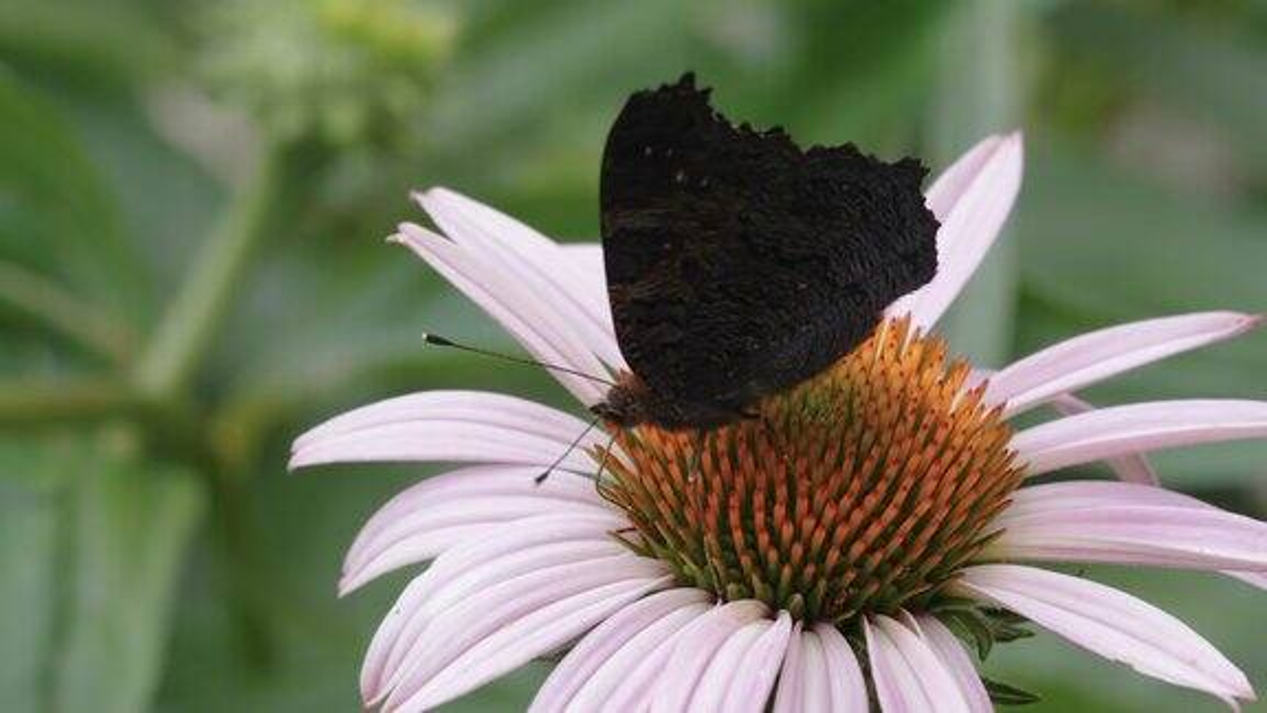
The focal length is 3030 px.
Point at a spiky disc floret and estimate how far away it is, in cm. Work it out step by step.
Location: (828, 485)
Opposite edges: (625, 538), (1008, 441)
Size in the image = √((1008 − 625)² + (538 − 441)²) = 395 px
True size ≈ 3.3 cm
Distance from the camera = focal length × true size / size in the image = 3030 × 3.3 / 395 = 25.3 cm
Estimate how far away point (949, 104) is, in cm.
36.4
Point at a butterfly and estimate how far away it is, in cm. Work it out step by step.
Location: (742, 258)
Opposite edges: (614, 324), (922, 166)
Size in the image = √((922 − 614)² + (324 − 166)²) = 346 px
True size ≈ 2.8 cm
Distance from the camera = focal length × true size / size in the image = 3030 × 2.8 / 346 = 24.5 cm
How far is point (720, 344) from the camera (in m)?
0.252
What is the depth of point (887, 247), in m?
0.250
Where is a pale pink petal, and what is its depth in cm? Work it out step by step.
Location: (445, 447)
Opposite edges: (295, 452), (588, 454)
Size in the image = √((588 − 295)² + (454 − 452)²) = 293 px
True size ≈ 2.4 cm
Distance from the camera = focal length × true size / size in the image = 3030 × 2.4 / 293 = 24.8 cm
